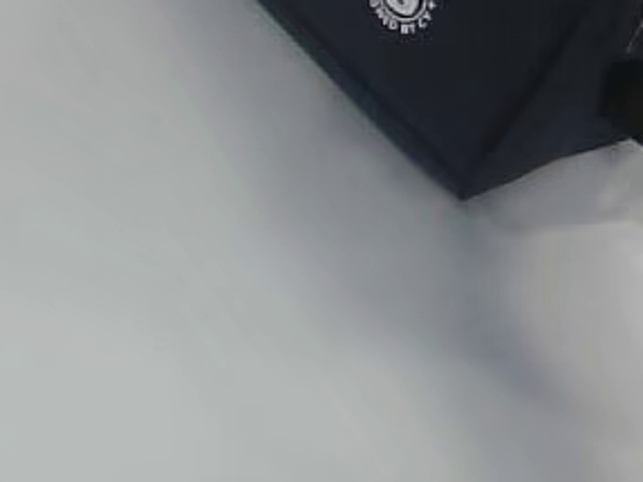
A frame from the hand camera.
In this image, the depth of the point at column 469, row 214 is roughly 476 millimeters.
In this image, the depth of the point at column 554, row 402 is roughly 437 millimeters.
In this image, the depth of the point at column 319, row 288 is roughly 445 millimeters.
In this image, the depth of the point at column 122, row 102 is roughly 472 millimeters.
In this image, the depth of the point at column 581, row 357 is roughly 450 millimeters.
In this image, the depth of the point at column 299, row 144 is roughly 478 millimeters.
